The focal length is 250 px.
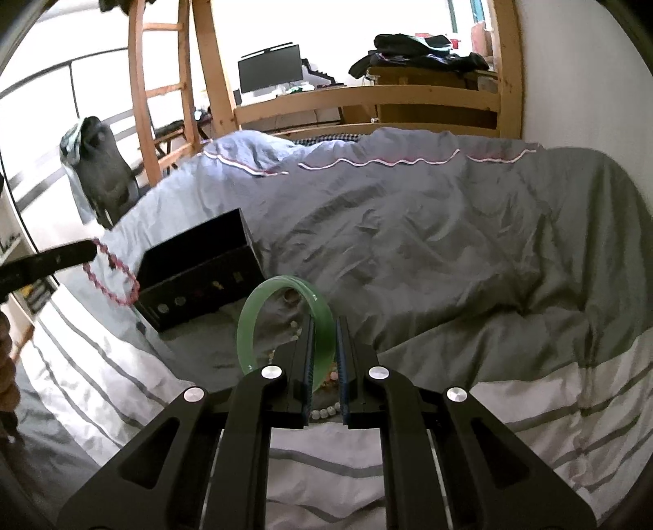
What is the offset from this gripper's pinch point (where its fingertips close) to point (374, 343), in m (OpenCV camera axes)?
(0.045, 0.040, 0.105)

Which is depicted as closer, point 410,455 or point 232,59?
point 410,455

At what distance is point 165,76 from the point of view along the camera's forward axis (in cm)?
167.3

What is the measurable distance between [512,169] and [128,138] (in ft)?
9.199

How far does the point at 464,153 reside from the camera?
45.0 cm

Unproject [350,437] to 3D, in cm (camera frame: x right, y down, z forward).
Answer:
(2.0, 14.3, 17.2)

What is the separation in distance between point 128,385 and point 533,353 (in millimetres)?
419

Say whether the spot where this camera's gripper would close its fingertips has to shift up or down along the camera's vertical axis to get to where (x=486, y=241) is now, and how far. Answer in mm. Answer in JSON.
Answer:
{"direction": "up", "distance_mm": 64}

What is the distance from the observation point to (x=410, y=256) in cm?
28.6

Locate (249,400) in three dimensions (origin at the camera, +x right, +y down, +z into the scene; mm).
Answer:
(-21, 37, 60)

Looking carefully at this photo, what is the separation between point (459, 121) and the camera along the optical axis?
742 mm

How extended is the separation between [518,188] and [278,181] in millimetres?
494

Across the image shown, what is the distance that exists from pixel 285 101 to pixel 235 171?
397mm

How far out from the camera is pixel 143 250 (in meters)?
0.398

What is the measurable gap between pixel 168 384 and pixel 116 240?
402mm

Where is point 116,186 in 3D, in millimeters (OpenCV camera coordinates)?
(-1245, -461, 1053)

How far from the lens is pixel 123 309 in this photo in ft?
0.935

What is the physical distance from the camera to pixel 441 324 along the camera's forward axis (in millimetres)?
227

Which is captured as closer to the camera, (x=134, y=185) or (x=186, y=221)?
(x=186, y=221)

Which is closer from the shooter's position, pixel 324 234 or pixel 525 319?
pixel 525 319

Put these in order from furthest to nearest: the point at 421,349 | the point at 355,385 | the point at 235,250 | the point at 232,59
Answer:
1. the point at 232,59
2. the point at 235,250
3. the point at 421,349
4. the point at 355,385

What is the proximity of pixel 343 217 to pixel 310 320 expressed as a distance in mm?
284

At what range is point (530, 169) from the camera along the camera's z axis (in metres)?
0.376

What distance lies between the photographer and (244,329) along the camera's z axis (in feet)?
0.473

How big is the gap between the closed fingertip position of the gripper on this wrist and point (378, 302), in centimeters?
13.9

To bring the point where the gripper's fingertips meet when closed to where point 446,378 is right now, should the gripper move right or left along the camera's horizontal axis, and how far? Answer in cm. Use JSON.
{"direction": "right", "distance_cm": 10.0}

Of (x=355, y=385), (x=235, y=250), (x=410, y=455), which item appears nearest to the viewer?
(x=410, y=455)
